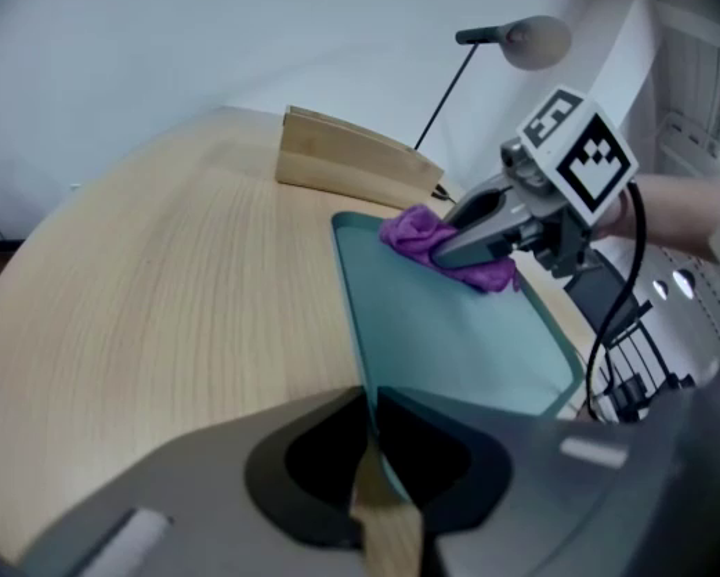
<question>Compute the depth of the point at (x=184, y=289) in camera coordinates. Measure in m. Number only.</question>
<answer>0.099</answer>
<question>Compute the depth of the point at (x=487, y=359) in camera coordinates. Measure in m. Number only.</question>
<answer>0.163</answer>
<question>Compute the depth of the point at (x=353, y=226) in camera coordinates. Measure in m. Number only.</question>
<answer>0.221</answer>
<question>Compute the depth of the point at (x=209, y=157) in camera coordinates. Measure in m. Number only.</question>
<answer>0.211</answer>
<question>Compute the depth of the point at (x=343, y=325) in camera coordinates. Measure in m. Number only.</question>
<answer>0.133</answer>
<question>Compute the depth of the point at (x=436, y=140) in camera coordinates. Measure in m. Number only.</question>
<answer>0.813</answer>
